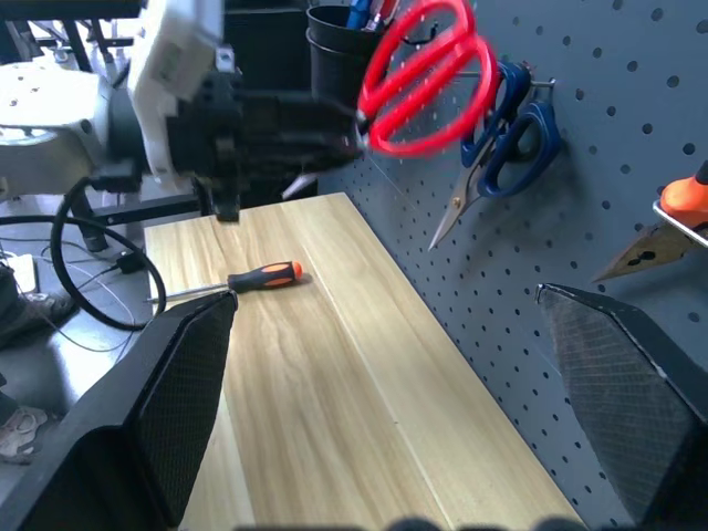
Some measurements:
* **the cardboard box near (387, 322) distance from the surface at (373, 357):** no cardboard box in this image
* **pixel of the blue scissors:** (514, 138)
